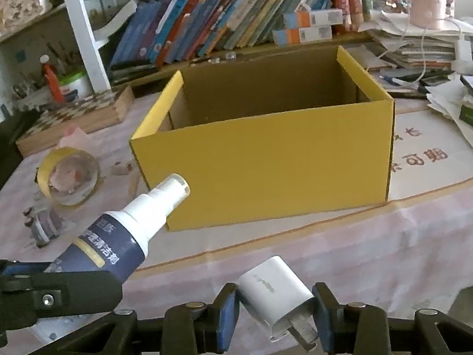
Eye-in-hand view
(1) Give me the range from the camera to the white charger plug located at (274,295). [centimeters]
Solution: Close to 13.2 cm.
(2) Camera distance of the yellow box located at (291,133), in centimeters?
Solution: It's roughly 27.7 cm from the lens.
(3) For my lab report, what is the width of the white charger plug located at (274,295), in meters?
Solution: Probably around 0.024 m.
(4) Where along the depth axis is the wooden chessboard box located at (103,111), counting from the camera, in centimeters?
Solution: It's 59.2 cm away.
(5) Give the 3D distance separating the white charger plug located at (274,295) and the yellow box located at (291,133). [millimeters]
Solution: roughly 178 mm
